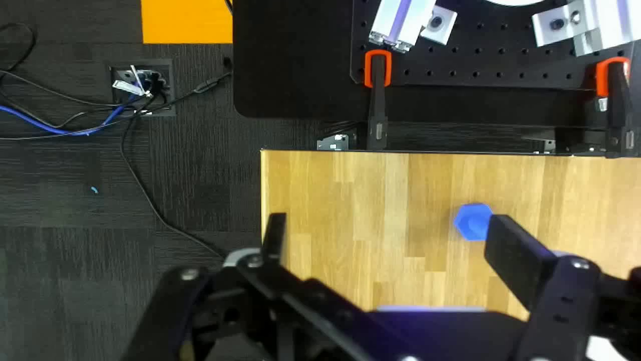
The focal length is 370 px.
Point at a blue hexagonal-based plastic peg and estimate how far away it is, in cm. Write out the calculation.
Location: (474, 213)
Endpoints: (467, 239), (476, 203)
Apparent size = √((476 − 467)² + (239 − 203)²) = 37 px
Real size ≈ 4.6 cm
Depth = focal length × real size / apparent size = 370 × 4.6 / 37 = 46.0 cm
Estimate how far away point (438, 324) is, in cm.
9.1
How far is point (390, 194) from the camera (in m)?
0.47
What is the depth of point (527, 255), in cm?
13.0
